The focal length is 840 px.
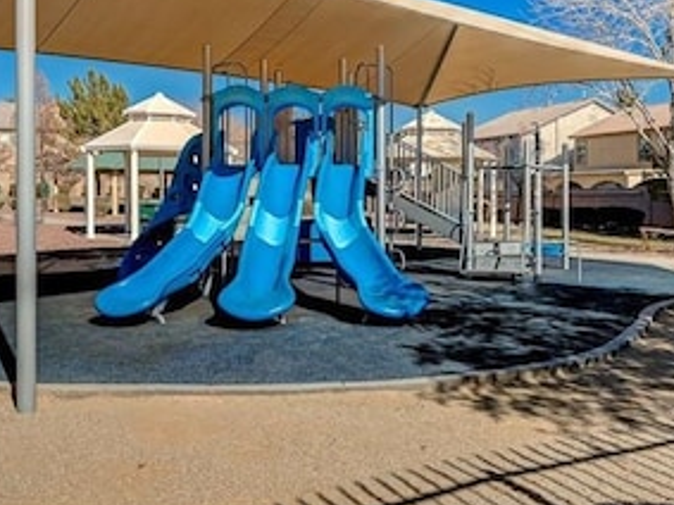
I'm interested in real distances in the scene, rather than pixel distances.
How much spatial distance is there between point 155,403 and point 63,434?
0.79 meters

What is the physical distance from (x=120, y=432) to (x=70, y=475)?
2.50ft

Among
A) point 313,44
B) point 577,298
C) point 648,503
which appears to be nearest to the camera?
point 648,503

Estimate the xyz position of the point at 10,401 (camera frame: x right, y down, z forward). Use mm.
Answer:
(-2223, 1008, 5960)

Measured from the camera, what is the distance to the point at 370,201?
45.0 feet

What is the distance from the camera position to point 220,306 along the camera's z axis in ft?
26.5

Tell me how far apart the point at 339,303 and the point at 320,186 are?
153cm

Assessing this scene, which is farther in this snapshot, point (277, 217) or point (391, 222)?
point (391, 222)

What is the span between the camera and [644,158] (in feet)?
120

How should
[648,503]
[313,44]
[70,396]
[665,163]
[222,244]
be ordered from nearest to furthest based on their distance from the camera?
[648,503] < [70,396] < [222,244] < [313,44] < [665,163]

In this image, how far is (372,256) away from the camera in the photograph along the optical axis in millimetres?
8862

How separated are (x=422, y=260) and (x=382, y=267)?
7.24 m

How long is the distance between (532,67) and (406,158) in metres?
2.64

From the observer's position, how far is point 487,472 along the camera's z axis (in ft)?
14.5

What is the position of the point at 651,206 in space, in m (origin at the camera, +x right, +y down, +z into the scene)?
(12.75, -1.90, 33.18)

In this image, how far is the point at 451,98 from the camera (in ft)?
56.3

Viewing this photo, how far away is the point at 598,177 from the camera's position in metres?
40.9

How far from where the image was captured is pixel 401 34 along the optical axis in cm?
1308

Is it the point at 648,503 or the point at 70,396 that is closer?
the point at 648,503

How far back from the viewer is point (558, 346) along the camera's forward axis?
7481mm

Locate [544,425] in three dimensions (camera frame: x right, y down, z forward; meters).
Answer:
(1.32, 1.09, 5.32)

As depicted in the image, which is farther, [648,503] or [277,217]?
[277,217]

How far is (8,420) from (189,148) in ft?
18.6
